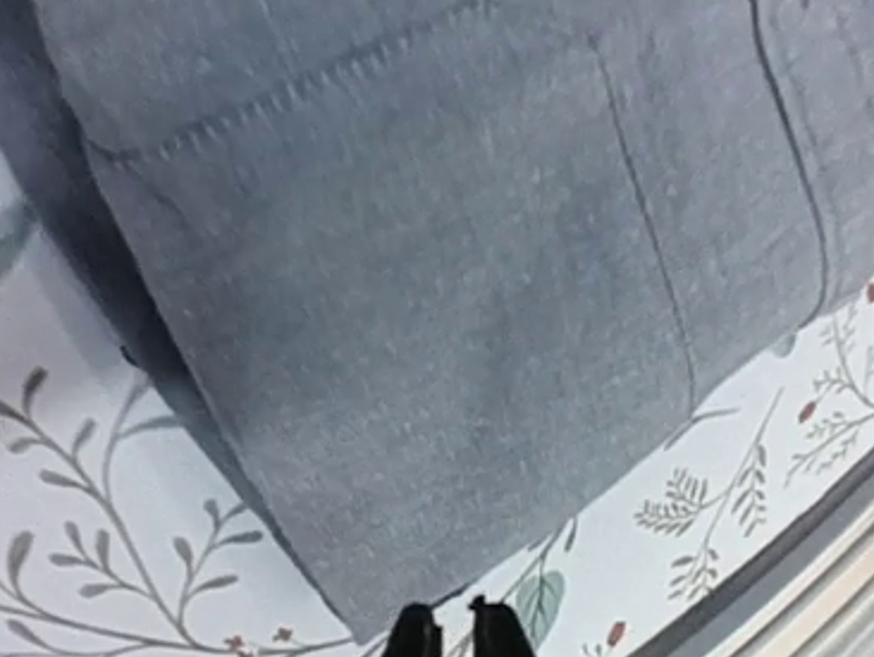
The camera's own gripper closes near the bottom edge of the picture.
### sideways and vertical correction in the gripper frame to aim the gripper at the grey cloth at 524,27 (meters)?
right by 0.010 m and up by 0.060 m

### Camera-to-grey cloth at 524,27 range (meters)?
0.129 m

